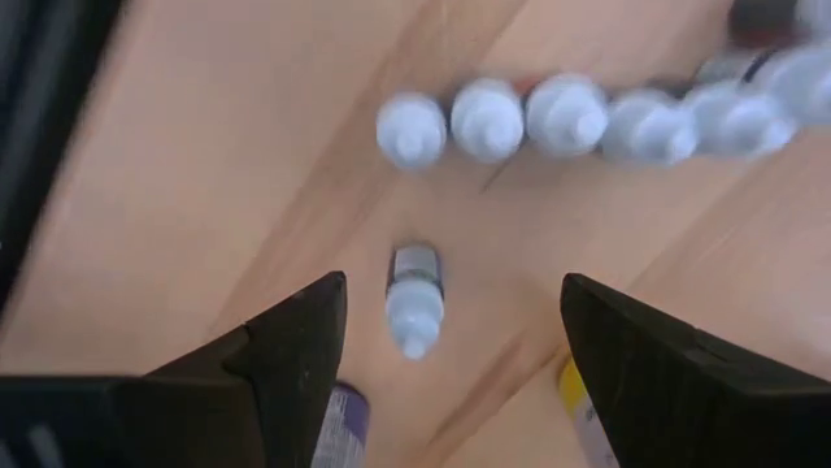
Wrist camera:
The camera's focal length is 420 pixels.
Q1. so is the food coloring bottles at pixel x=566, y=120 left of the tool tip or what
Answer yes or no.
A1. no

